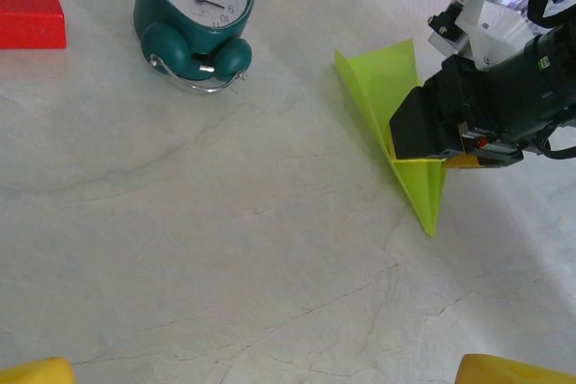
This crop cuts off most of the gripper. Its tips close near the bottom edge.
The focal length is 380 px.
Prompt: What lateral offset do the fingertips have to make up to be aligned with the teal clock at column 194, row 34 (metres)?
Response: The off-center distance of the teal clock at column 194, row 34 from the gripper centerline is 0.047 metres left.

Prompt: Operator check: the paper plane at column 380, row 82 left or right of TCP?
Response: The lateral correction needed for the paper plane at column 380, row 82 is to the right.

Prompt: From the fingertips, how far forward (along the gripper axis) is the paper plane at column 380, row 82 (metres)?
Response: In the pointing direction, the distance still to close between the jaws and the paper plane at column 380, row 82 is 0.340 metres.

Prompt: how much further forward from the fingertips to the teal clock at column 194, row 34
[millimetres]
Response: The axial distance from the jaws to the teal clock at column 194, row 34 is 233 millimetres.

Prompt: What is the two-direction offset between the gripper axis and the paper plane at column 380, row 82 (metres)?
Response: The alignment correction needed for the paper plane at column 380, row 82 in the gripper's frame is 0.120 metres right and 0.042 metres up.

